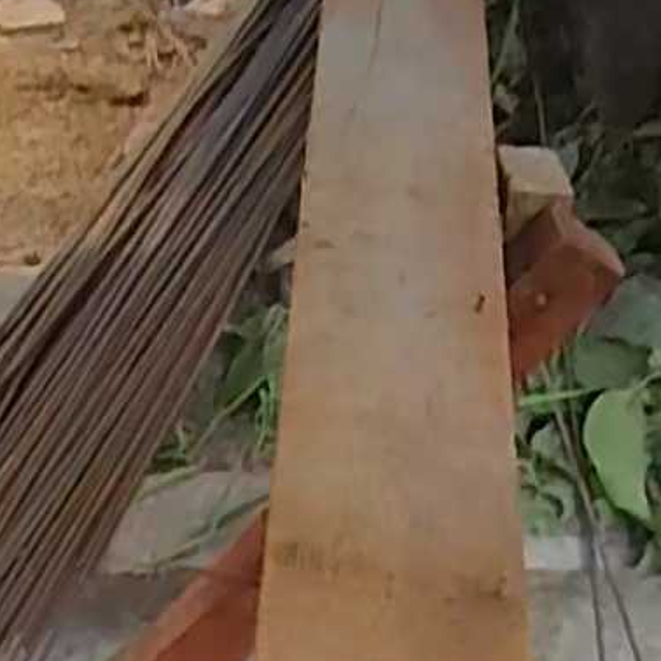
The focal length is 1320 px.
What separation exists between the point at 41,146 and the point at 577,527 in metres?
0.79

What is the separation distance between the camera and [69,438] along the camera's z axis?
3.917 feet

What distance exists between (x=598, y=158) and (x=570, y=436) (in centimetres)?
49.8

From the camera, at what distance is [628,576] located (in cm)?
112.4

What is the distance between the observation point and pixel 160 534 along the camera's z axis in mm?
1102

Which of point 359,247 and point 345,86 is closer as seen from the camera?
point 359,247

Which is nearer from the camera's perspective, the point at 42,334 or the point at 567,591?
the point at 567,591

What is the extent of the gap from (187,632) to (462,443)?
398 mm

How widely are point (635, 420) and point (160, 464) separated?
1.453 feet

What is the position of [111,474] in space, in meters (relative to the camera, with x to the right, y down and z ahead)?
(-0.196, 0.129, 1.169)

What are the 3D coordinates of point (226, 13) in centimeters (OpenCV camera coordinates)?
(-14.1, -43.1, 182.1)

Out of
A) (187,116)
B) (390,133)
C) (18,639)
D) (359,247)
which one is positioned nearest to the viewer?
(359,247)

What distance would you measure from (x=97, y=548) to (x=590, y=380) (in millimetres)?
491

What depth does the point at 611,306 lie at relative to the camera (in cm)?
131.0

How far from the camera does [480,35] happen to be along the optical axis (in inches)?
38.45

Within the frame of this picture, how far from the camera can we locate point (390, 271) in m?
0.75

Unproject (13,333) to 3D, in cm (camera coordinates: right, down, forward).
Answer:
(-31.0, 0.3, 129.1)

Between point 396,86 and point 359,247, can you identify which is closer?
point 359,247

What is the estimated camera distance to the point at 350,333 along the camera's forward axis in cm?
70.8

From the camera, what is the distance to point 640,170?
160.0cm

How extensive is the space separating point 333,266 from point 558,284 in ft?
0.53

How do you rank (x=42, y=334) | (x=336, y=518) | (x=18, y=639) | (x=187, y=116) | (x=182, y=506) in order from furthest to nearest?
(x=187, y=116), (x=42, y=334), (x=182, y=506), (x=18, y=639), (x=336, y=518)

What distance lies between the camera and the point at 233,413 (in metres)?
1.26
